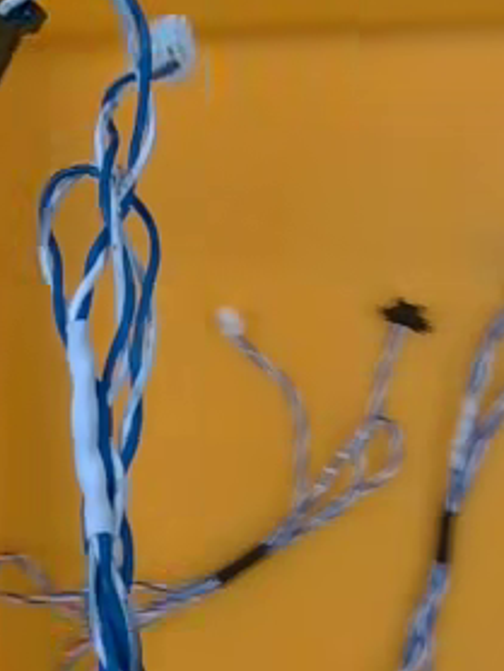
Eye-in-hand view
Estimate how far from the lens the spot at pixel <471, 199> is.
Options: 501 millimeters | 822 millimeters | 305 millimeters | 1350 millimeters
305 millimeters
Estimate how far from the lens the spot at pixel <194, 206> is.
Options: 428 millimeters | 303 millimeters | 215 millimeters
303 millimeters
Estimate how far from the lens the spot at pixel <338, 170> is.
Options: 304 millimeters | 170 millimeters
304 millimeters
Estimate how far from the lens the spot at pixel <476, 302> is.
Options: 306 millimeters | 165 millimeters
306 millimeters
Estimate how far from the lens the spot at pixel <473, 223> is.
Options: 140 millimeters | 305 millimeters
305 millimeters
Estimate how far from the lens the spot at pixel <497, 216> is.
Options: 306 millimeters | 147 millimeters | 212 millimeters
306 millimeters
